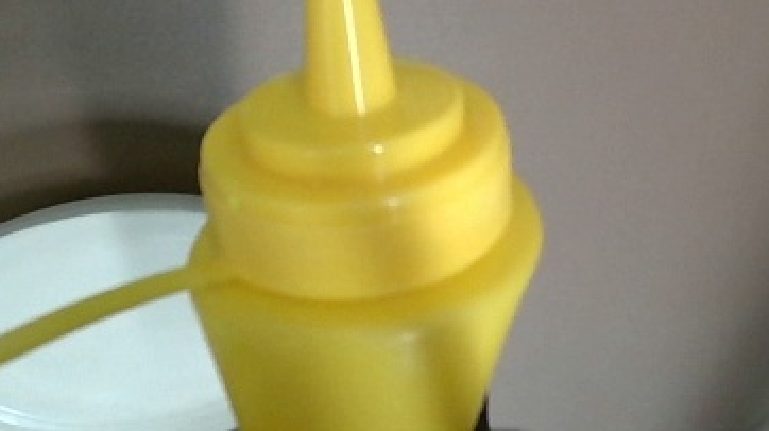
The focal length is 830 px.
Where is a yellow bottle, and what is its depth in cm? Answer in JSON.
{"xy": [370, 238], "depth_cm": 9.6}
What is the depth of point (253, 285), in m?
0.10
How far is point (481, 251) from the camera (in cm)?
10.6
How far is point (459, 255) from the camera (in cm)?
10.3
